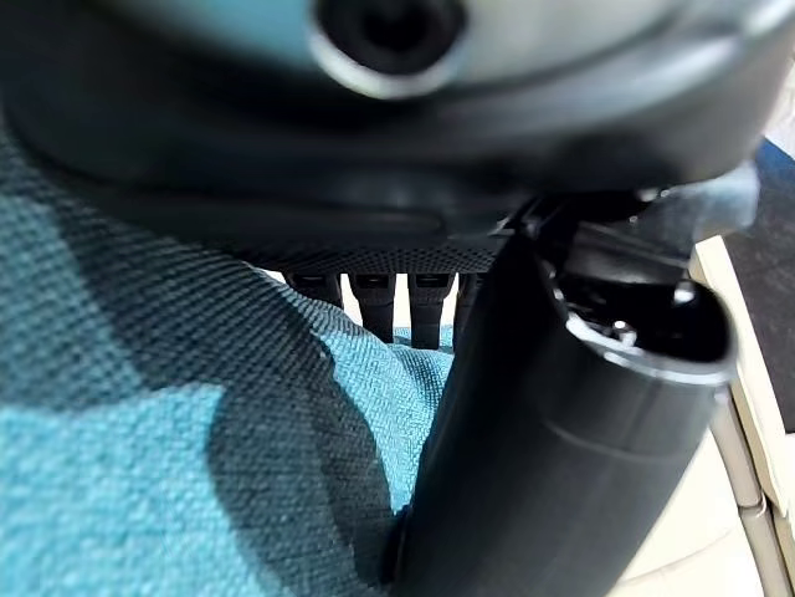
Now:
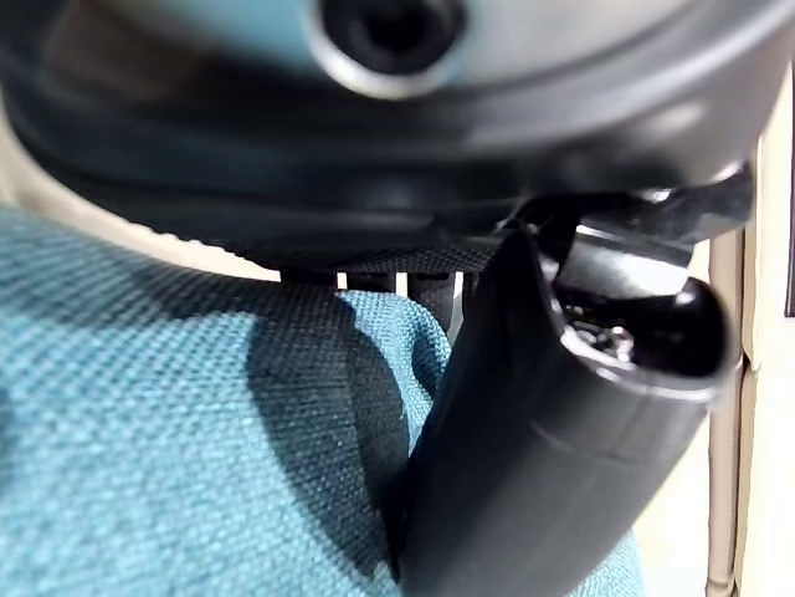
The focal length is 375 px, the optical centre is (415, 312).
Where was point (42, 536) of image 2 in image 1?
out of view
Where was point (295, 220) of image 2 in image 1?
on the gripper
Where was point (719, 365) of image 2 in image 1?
on the gripper
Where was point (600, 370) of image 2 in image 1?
moved
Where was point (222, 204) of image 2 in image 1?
on the gripper
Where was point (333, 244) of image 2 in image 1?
on the gripper
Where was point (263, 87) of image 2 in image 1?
on the gripper
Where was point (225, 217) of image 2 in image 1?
on the gripper
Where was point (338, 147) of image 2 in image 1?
on the gripper
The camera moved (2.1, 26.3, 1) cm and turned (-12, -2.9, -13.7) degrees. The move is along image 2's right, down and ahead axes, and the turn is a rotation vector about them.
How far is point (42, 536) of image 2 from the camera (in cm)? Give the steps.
Match in image 1: out of view, so can't triangulate
Depth ≈ 4.4 cm
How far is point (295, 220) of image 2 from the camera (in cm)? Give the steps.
Match in image 1: it moves with the camera, so can't triangulate
Depth ≈ 6.5 cm
